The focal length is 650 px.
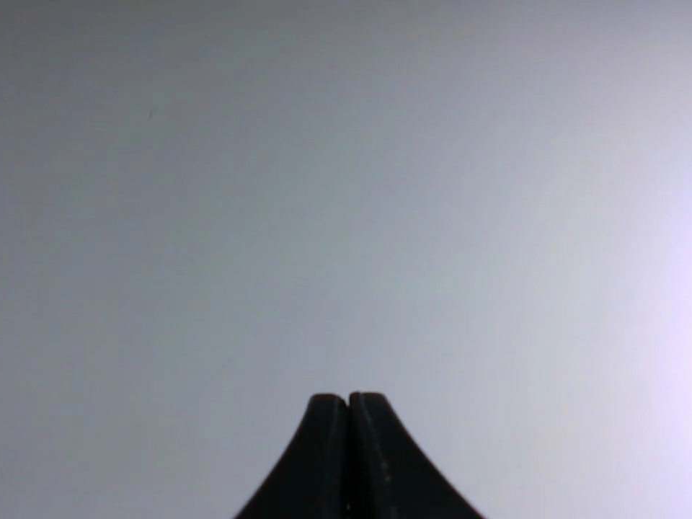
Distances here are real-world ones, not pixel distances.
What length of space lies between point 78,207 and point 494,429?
40.7cm

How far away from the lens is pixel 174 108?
1.938 ft

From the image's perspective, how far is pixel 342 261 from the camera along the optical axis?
58.1 cm

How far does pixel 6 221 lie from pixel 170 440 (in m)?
0.23

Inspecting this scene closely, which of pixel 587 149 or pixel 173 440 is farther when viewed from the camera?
pixel 587 149

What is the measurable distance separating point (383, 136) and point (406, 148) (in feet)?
0.08

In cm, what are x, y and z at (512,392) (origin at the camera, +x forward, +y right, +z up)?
(57.5, 14.6, -11.6)

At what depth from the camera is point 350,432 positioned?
0.10m

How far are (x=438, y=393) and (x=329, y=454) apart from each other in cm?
49.2

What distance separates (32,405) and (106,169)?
0.21 meters

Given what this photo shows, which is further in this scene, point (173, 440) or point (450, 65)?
point (450, 65)

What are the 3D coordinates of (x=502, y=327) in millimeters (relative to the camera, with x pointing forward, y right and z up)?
(585, 139, -61)

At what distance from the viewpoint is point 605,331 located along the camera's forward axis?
0.59m

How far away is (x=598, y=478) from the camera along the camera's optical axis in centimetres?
56.8

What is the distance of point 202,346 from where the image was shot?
552mm

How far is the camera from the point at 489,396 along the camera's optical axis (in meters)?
0.57

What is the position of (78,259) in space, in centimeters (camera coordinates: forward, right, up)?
(55.4, -22.8, 0.0)

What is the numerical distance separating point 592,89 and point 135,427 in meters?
0.52

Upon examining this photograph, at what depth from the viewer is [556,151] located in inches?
24.56

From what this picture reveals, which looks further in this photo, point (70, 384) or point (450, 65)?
point (450, 65)

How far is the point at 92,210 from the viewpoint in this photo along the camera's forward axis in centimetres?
56.4
